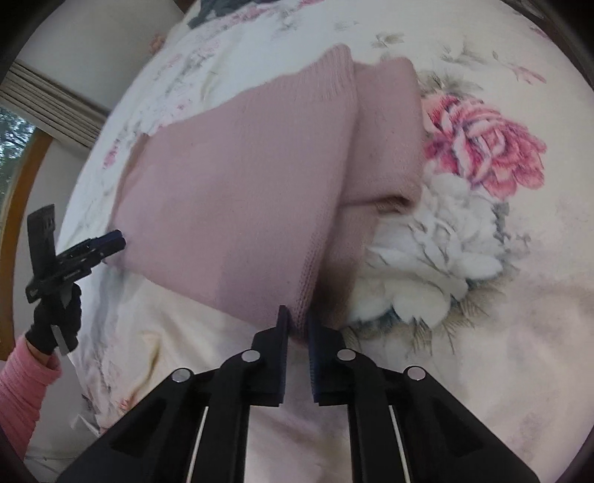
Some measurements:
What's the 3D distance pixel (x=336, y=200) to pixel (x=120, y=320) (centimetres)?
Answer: Roughly 33.3 centimeters.
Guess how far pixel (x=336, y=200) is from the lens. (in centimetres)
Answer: I'd estimate 14.1 centimeters.
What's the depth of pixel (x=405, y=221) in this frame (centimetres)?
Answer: 13.4 centimeters.
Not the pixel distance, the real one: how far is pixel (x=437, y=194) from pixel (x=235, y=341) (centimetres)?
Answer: The distance is about 18.2 centimeters.
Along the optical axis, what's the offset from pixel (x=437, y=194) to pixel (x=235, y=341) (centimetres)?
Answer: 3.5 centimeters farther.
